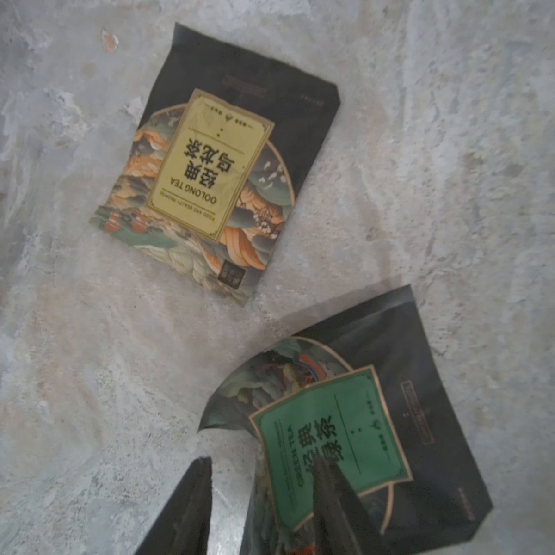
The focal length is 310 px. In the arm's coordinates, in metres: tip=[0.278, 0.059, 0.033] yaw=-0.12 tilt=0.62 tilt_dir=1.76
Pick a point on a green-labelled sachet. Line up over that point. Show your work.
Green-labelled sachet: pixel (340, 433)
Going straight down, the gripper lands at: (271, 457)
Offset right in the picture ≈ 0.023 m
Offset up in the picture ≈ 0.007 m
Picture right, in the arm's axes = (cos(yaw), sin(yaw)) = (cos(-0.12), sin(-0.12)) = (0.993, -0.120)
Picture up, in the arm's axes = (-sin(yaw), cos(yaw)) = (0.120, 0.993)
Move = offset right × picture right + offset up × picture up = 0.023 × (0.993, -0.120) + 0.007 × (0.120, 0.993) = (0.024, 0.004) m
Target = tip + move = (0.278, 0.059) + (0.024, 0.004) = (0.302, 0.063) m
Length of the move = √(0.024² + 0.004²) = 0.024 m
Lined up already (within 0.02 m)? 0.024 ≥ 0.02, so no
